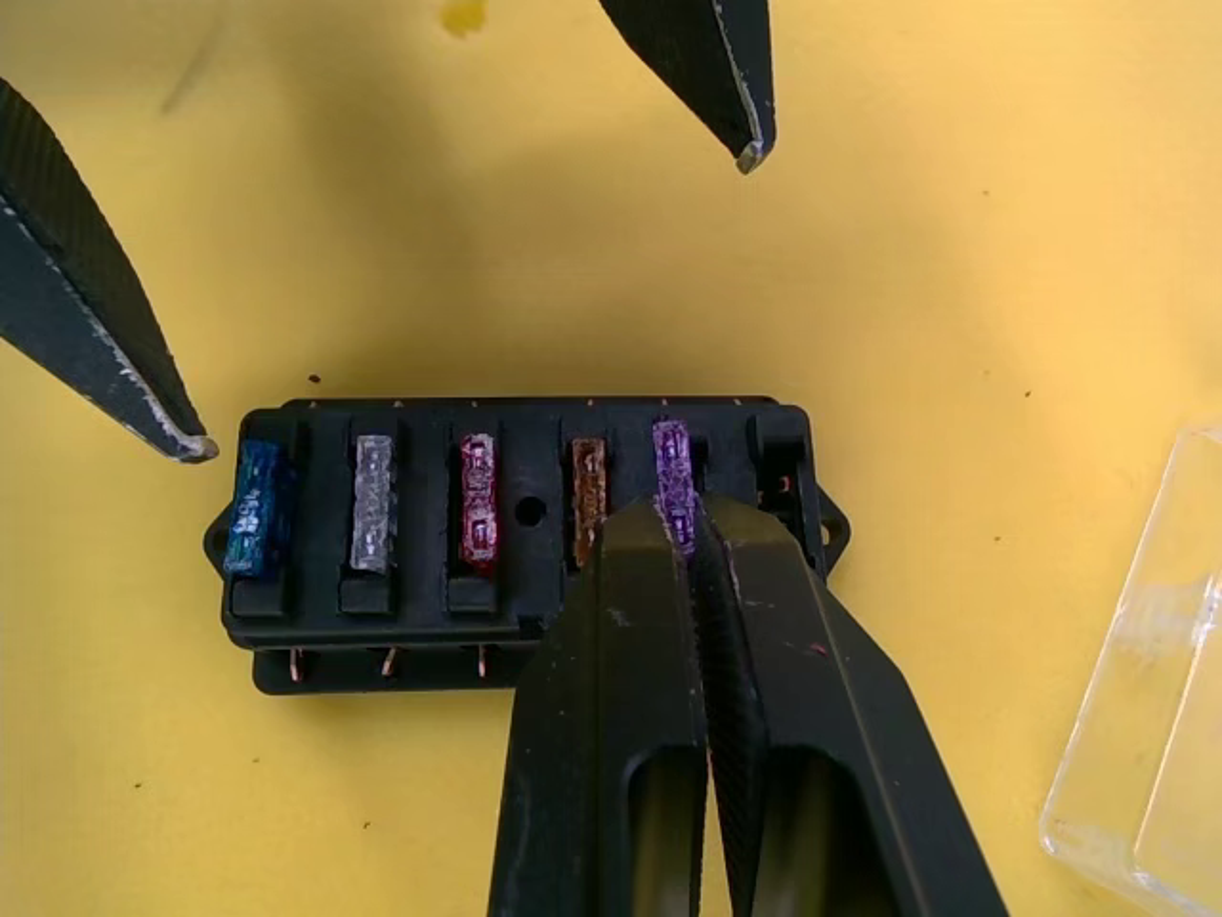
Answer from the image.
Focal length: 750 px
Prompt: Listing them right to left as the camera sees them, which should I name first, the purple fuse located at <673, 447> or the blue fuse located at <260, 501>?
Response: the purple fuse

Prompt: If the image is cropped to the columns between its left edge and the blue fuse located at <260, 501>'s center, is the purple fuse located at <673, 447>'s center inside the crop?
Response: no

